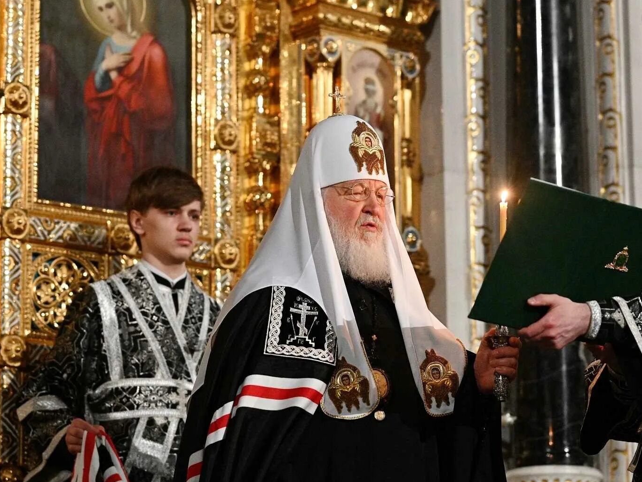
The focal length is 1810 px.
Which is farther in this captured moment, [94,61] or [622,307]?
[94,61]

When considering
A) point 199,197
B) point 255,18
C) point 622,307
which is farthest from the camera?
point 255,18

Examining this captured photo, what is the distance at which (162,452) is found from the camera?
624 cm

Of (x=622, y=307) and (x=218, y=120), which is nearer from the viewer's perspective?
(x=622, y=307)

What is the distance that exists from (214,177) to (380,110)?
788mm

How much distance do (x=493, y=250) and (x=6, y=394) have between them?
7.17 ft

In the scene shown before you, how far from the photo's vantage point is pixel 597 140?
25.5 ft

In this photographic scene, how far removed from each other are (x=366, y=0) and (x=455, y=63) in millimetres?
484

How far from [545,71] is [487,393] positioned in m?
2.97

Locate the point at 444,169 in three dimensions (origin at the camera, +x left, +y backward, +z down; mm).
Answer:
(-523, -7710, -305)

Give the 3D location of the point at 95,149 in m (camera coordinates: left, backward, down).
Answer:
(0.90, -7.18, -0.36)

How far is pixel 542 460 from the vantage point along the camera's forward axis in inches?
281

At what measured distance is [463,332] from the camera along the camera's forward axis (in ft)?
24.6

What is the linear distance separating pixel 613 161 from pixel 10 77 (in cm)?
254

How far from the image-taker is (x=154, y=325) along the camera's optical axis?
253 inches

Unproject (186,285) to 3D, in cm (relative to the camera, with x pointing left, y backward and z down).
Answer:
(49, -658, 16)

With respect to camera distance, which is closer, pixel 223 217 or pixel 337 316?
pixel 337 316

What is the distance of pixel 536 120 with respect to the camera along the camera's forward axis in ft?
24.7

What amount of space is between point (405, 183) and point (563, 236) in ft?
10.8

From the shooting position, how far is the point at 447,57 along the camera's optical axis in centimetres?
787

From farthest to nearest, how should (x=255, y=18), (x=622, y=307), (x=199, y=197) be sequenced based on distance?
1. (x=255, y=18)
2. (x=199, y=197)
3. (x=622, y=307)

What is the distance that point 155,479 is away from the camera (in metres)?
6.19

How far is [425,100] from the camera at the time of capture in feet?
26.0
